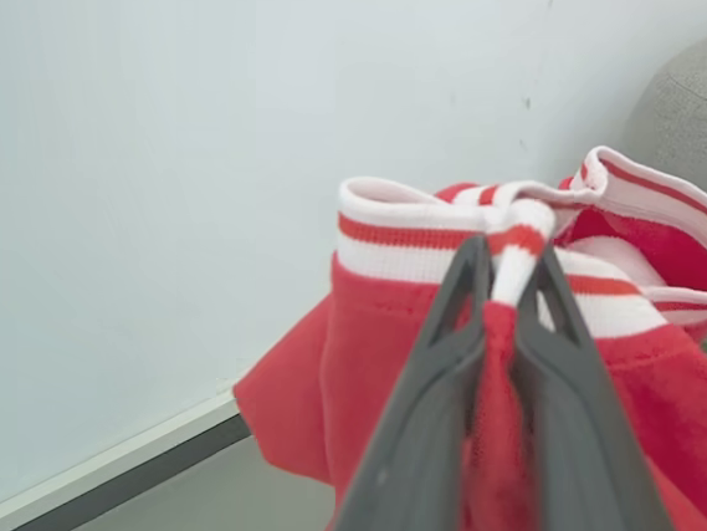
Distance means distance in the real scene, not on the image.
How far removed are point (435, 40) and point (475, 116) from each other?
95 mm

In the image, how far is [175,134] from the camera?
0.501 m

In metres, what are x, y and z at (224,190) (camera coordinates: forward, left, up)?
(0.542, 0.104, 0.063)

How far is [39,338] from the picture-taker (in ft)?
1.819

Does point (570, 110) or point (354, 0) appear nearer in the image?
point (354, 0)

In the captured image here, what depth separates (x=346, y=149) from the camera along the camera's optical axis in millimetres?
565

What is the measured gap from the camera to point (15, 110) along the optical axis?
453 millimetres

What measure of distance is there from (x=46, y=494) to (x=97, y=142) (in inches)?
13.56

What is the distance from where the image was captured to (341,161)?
0.569 metres

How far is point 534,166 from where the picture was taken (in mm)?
664

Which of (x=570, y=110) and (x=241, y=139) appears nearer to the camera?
(x=241, y=139)

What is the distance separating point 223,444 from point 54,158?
341 millimetres

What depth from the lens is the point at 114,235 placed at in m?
0.529

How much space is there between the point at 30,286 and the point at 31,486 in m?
0.218

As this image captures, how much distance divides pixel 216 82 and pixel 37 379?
0.968 ft

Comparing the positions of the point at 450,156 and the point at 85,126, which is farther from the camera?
the point at 450,156

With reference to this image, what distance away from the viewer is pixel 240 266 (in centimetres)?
59.0

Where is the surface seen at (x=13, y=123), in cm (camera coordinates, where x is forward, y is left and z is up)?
(45.7, 22.5, 9.7)

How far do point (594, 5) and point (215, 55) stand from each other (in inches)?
14.95

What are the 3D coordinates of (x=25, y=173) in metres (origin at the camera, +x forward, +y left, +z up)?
(0.478, 0.226, 0.066)

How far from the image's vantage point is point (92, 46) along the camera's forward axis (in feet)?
1.466
